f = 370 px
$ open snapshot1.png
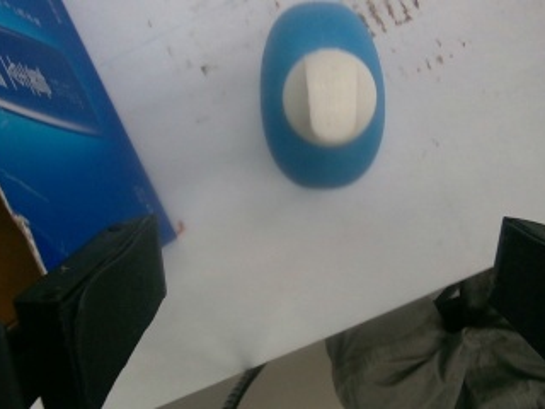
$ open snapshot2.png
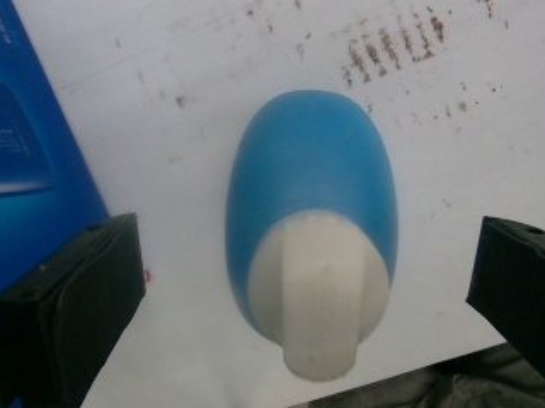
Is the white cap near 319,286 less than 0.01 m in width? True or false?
False.
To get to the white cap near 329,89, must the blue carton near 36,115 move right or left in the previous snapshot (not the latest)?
Right.
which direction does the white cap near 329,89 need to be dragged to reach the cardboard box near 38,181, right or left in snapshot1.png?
Left.
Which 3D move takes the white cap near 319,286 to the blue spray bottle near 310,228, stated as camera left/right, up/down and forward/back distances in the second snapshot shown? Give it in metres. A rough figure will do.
Left 0.00 m, up 0.01 m, forward 0.01 m.
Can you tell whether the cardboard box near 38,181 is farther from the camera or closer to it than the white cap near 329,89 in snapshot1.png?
Farther.
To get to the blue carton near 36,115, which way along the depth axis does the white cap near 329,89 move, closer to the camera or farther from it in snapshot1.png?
Farther.
